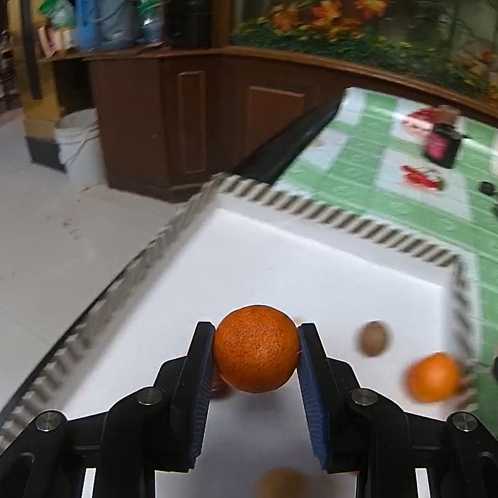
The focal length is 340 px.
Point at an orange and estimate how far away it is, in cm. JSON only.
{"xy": [256, 346], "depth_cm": 10.6}
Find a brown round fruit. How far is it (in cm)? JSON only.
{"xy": [373, 336], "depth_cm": 20.5}
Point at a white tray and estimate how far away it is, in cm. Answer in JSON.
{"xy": [232, 252], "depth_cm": 26.9}
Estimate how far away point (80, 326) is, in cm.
16.3
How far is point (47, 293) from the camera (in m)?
1.154
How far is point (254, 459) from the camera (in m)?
0.159
